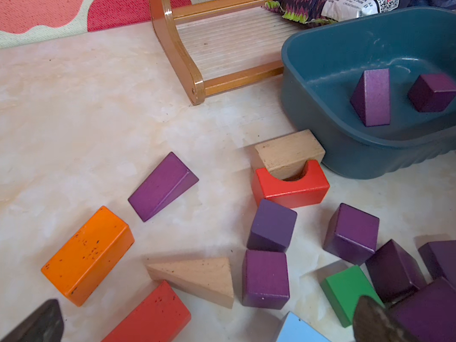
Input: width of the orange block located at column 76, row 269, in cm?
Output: 3.7
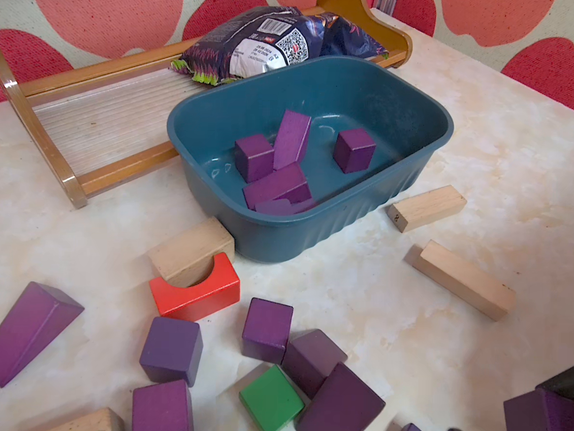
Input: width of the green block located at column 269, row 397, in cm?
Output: 2.9
